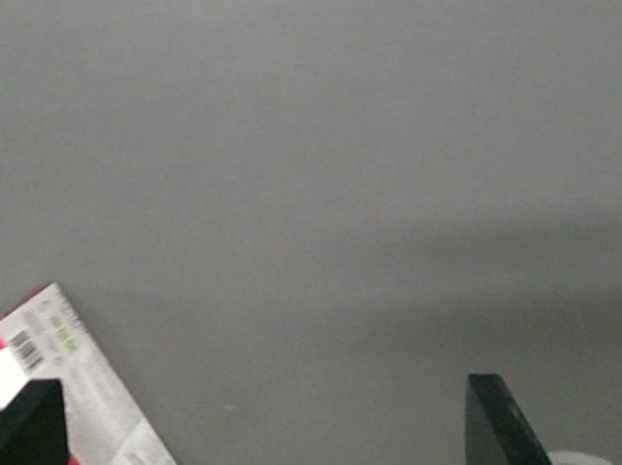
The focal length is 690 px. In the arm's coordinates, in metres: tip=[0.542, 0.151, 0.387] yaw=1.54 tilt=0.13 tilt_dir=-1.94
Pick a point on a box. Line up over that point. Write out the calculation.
Box: at (88, 414)
Going straight down, the gripper lands at: (354, 169)
Error right in the image: about -0.207 m
Error up in the image: about -0.190 m
Image right, in the arm's axes = (cos(yaw), sin(yaw)) = (cos(1.54), sin(1.54)) = (0.031, 1.000)
Image up, in the arm's axes = (-sin(yaw), cos(yaw)) = (-1.000, 0.031)
Move = error right * image right + error up * image up = -0.207 * (0.031, 1.000) + (-0.190) * (-1.000, 0.031) = (0.184, -0.213) m
Goal = tip + move = (0.542, 0.151) + (0.184, -0.213) = (0.726, -0.062) m
Length of the move = sqrt(0.184^2 + (-0.213)^2) = 0.281 m
Already lined up (within 0.02 m)? 0.281 >= 0.02, so no
